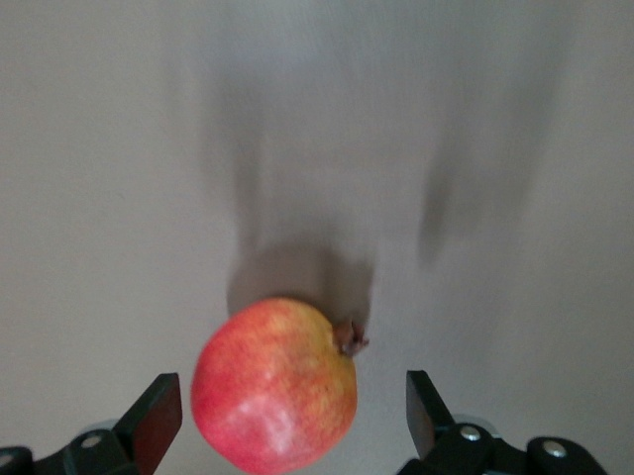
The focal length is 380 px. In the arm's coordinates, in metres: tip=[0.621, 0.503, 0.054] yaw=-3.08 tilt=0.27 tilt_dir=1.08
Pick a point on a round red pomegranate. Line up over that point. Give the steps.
Round red pomegranate: at (274, 384)
Spot straight below the gripper: (294, 378)
Offset right in the image ~ -0.005 m
Offset up in the image ~ 0.007 m
Image right, in the arm's axes = (cos(yaw), sin(yaw)) = (cos(-3.08), sin(-3.08)) = (-0.998, -0.062)
Image up, in the arm's axes = (-sin(yaw), cos(yaw)) = (0.062, -0.998)
Move = offset right * image right + offset up * image up = -0.005 * (-0.998, -0.062) + 0.007 * (0.062, -0.998) = (0.005, -0.007) m
New position = tip + move = (0.621, 0.503) + (0.005, -0.007) = (0.626, 0.496) m
Length of the move = sqrt(0.005**2 + (-0.007)**2) = 0.009 m
Lined up before the move (within 0.02 m)? 0.009 < 0.02, so yes
